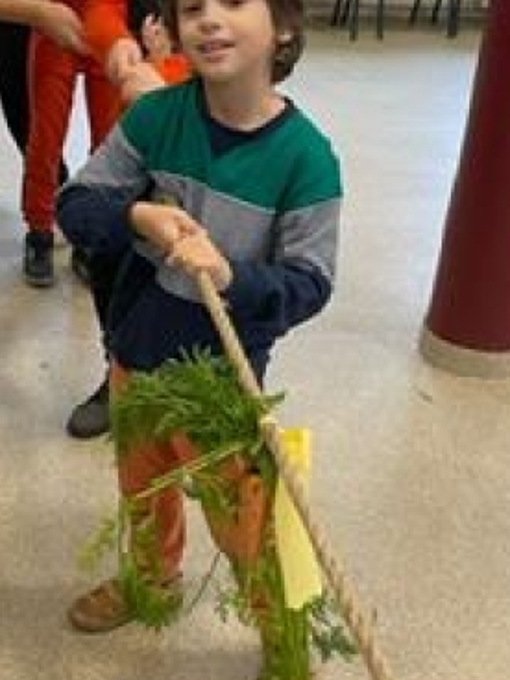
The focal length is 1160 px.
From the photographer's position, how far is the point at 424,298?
11.0 ft

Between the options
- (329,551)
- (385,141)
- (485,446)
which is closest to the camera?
(329,551)

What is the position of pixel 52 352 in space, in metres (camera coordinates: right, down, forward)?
(-0.50, 0.03, 2.83)

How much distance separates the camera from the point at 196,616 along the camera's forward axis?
1983 millimetres

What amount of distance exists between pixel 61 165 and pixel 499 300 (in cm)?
125

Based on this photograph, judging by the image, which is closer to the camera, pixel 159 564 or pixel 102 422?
pixel 159 564

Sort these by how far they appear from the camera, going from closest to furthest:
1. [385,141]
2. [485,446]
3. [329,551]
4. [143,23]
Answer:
1. [329,551]
2. [143,23]
3. [485,446]
4. [385,141]

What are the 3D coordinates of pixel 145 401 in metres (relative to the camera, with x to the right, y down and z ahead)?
(-0.13, 0.07, 1.39)

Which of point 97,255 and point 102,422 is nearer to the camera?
point 97,255

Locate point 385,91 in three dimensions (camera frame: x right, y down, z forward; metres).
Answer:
(0.63, -1.21, 5.67)

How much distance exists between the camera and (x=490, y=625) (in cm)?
205

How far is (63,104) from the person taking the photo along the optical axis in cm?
302

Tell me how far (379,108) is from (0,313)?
2.83m

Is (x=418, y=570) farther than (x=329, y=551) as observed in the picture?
Yes

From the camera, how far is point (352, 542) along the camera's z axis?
2.23 metres

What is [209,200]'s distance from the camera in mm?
1541

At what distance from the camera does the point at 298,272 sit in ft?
4.90

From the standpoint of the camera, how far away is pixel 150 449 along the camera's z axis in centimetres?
166

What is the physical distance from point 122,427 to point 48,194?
1.82 meters

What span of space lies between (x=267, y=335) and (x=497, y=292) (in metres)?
1.37

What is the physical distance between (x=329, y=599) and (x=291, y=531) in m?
0.11

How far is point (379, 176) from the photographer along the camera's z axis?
4.41 metres

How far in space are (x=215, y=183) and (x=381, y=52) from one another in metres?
5.21
